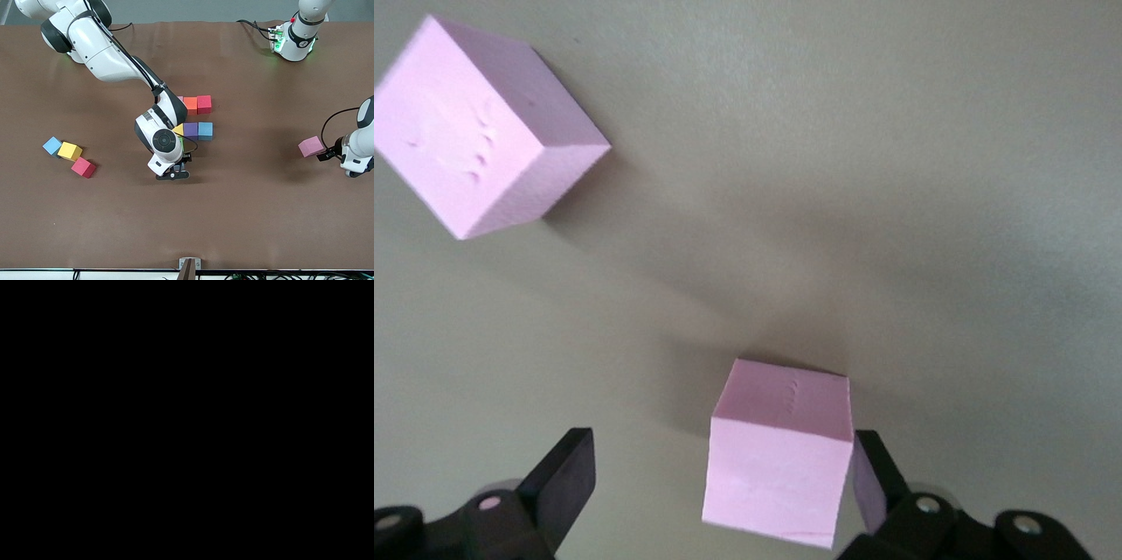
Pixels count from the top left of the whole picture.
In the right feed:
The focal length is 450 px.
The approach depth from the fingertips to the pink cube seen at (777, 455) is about 35 mm.
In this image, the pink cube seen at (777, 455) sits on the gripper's right.
